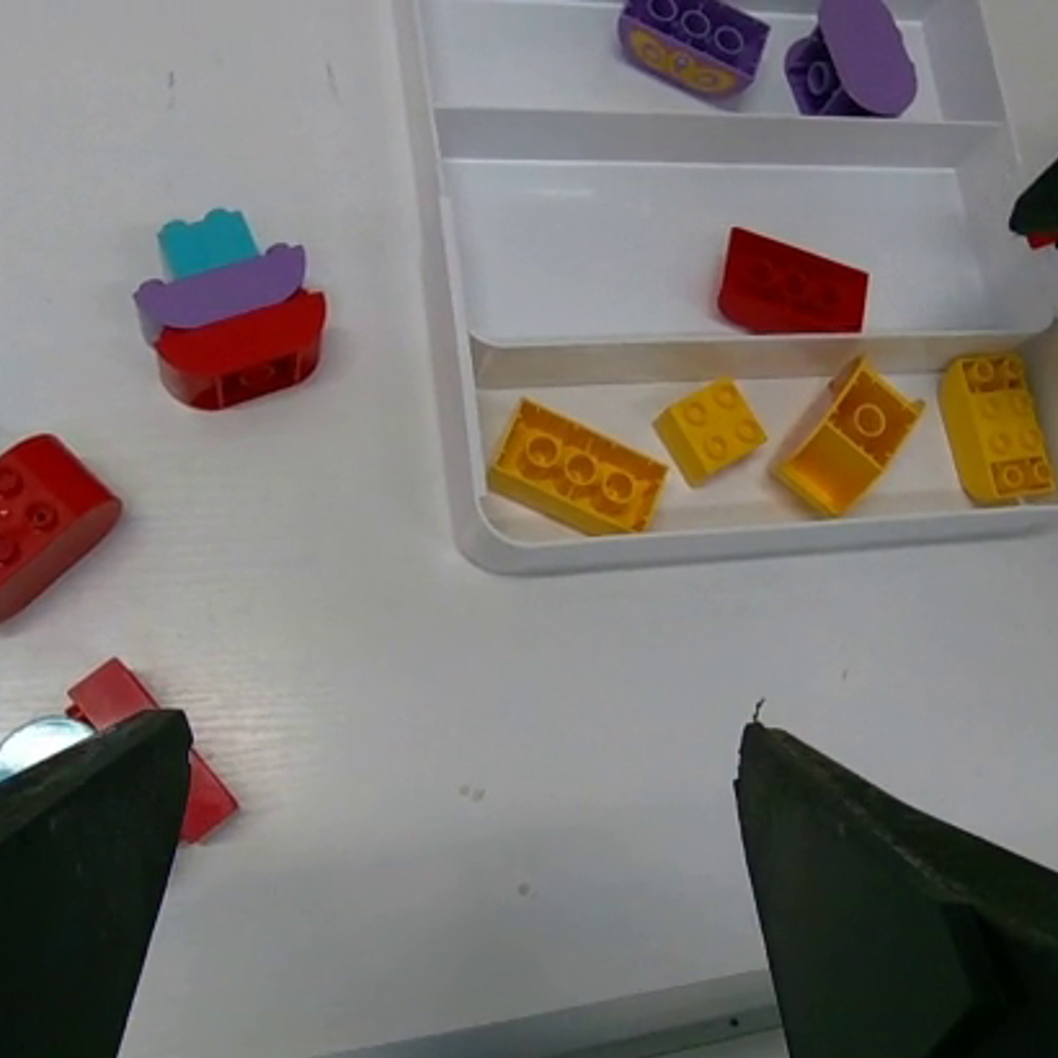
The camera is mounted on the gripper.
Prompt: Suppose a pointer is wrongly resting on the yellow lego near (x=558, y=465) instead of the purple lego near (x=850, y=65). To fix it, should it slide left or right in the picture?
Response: right

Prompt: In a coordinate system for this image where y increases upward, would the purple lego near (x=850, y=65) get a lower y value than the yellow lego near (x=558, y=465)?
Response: no

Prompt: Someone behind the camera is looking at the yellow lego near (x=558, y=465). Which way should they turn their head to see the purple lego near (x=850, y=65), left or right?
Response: right

